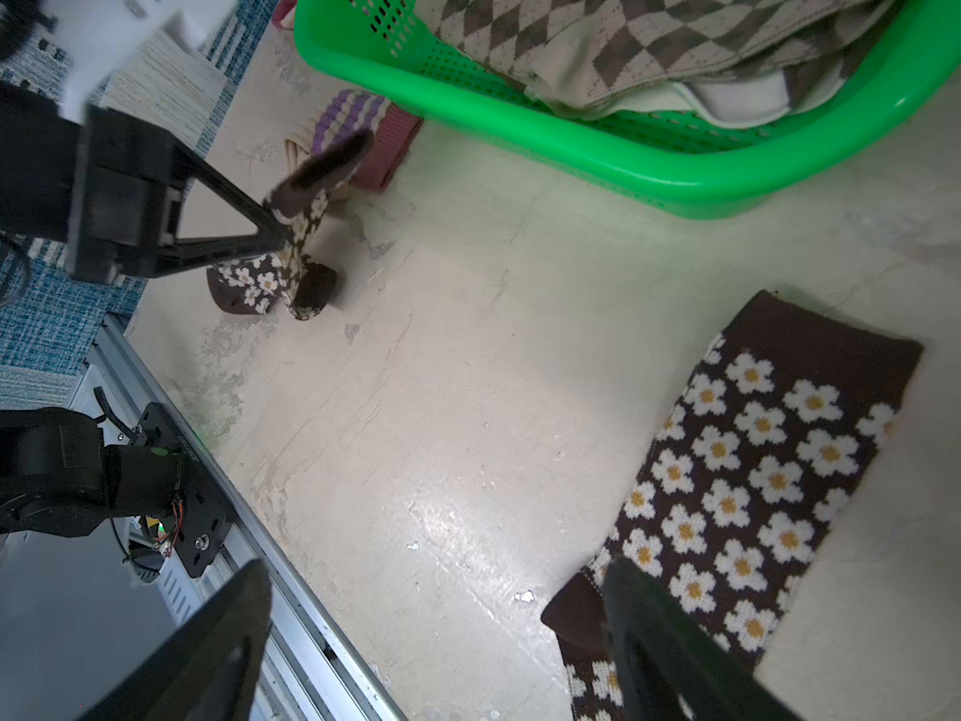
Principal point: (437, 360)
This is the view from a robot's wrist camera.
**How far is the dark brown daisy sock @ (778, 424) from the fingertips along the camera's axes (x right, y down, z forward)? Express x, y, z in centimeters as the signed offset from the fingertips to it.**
(16.8, -2.0, 10.5)

